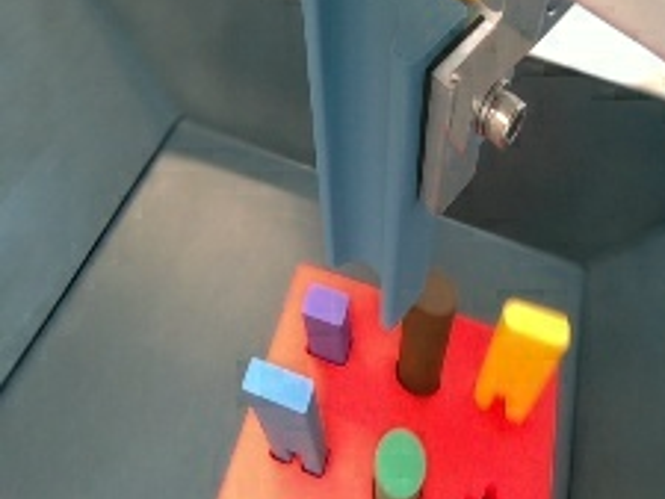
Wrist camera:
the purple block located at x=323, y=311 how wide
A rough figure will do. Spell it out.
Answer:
thirty-three millimetres
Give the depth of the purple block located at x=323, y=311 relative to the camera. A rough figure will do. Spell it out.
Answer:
three hundred forty millimetres
